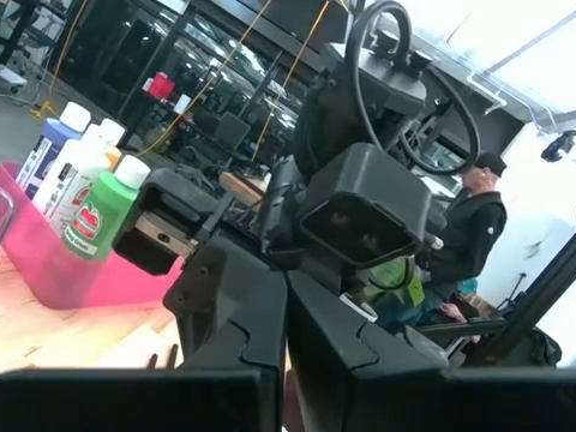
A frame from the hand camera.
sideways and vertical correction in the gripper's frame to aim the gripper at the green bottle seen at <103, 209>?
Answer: In the gripper frame, pointing the fingers straight at the green bottle seen at <103, 209> calls for a shift of 15.4 centimeters to the left and 6.1 centimeters down.
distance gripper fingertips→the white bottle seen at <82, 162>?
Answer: The separation between the fingertips and the white bottle seen at <82, 162> measures 34.5 centimeters.
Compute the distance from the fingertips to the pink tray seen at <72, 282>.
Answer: The gap from the gripper tips to the pink tray is around 32.3 centimeters.
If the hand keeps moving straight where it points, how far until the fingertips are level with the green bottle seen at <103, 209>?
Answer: The remaining forward travel before the fingers are even with the green bottle seen at <103, 209> is 25.2 centimeters.
